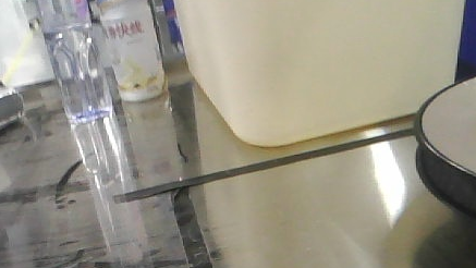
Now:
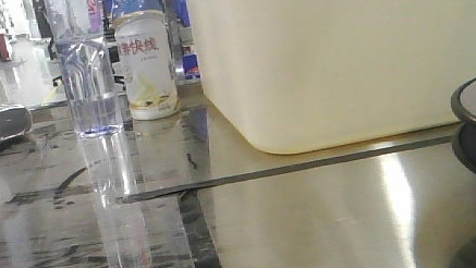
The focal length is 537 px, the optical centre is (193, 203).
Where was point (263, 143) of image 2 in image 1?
[249, 136]
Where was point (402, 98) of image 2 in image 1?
[377, 93]
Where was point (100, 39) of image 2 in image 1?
[87, 25]
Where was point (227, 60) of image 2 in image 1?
[212, 56]
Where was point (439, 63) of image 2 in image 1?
[411, 60]
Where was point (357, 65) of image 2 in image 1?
[335, 65]
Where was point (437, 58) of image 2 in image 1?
[409, 55]
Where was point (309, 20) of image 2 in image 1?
[290, 26]
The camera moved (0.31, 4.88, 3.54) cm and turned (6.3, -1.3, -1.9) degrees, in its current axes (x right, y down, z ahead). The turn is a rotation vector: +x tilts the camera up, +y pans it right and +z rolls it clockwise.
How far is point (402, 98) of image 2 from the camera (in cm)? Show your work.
In image 1: (377, 93)
Lens distortion: small
Corrected for the turn = (377, 93) rotated by (-6.3, 1.3, 1.9) degrees = (390, 159)
Parallax in y = 159 − 98 = 61 px
Pixels from centre = 159 − 203 = -44 px
Depth = (focal length × move down − pixels from centre × move ahead) / parallax = (537 × 4.88 − (-44) × 3.54) / 61 = (2620.56 − (-155.76)) / 61 = 2776.32 / 61 = 45.5 cm
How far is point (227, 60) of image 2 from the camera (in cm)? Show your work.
In image 1: (212, 56)
Lens distortion: small
Corrected for the turn = (212, 56) rotated by (-6.3, 1.3, 1.9) degrees = (227, 119)
Parallax in y = 119 − 60 = 59 px
Pixels from centre = 119 − 203 = -84 px
Depth = (focal length × move down − pixels from centre × move ahead) / parallax = (537 × 4.88 − (-84) × 3.54) / 59 = (2620.56 − (-297.36)) / 59 = 2917.92 / 59 = 49.5 cm
